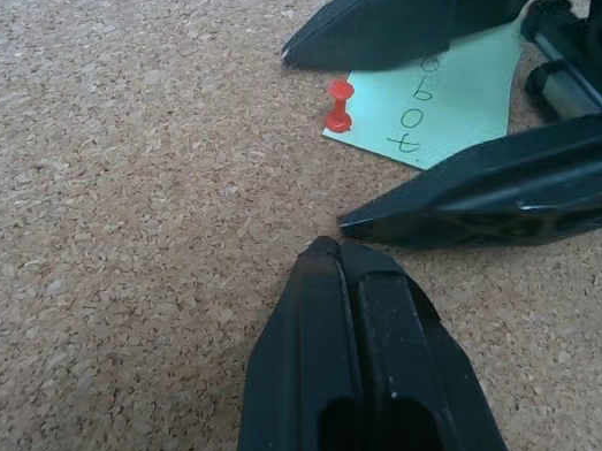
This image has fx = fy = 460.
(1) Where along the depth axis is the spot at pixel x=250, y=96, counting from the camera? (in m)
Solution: 0.131
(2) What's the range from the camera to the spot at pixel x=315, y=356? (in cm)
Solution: 6.1
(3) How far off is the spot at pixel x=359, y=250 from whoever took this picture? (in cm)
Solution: 9.7
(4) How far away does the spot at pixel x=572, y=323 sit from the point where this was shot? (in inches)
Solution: 4.2
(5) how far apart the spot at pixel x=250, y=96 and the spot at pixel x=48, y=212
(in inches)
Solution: 2.4
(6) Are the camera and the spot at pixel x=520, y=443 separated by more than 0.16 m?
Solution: No.
